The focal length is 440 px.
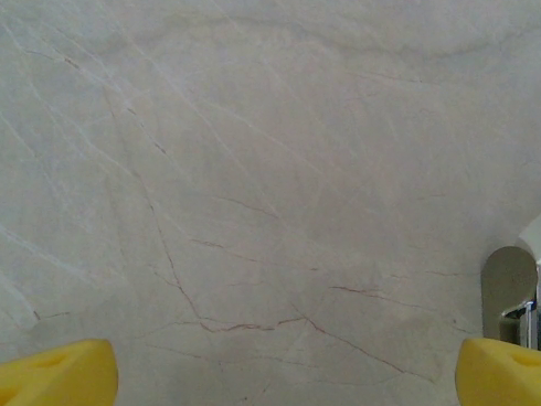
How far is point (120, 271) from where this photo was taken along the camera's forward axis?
133 mm

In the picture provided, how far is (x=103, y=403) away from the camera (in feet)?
0.292

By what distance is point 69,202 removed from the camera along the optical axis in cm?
13.2

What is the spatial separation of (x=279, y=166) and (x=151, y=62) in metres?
0.059

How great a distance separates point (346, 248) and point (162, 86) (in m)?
0.089

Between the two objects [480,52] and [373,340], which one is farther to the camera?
[480,52]

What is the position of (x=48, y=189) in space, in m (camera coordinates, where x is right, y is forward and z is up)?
(-0.066, 0.131, 0.004)

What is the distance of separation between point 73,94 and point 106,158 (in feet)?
0.078

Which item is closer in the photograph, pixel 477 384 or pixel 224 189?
pixel 477 384

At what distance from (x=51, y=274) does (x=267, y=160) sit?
80 mm

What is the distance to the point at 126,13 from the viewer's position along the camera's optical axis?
0.155 meters

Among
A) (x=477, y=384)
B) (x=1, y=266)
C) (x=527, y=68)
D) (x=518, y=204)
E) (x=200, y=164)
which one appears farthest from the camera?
(x=527, y=68)

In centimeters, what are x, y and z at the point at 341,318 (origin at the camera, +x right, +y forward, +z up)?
(2.6, 15.6, -4.2)

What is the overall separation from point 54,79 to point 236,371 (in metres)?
0.110

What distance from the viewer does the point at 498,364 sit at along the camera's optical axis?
7.6 centimetres

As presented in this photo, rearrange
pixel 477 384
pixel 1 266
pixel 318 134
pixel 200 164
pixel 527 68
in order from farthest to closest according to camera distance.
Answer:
1. pixel 527 68
2. pixel 318 134
3. pixel 200 164
4. pixel 1 266
5. pixel 477 384

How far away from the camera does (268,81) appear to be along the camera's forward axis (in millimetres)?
171

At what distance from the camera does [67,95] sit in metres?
0.140

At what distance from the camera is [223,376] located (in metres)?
0.136

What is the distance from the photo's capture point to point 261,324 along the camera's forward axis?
14.5cm

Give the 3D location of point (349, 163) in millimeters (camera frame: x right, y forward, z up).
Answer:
(32, 175, 16)

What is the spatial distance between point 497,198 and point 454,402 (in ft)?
0.314
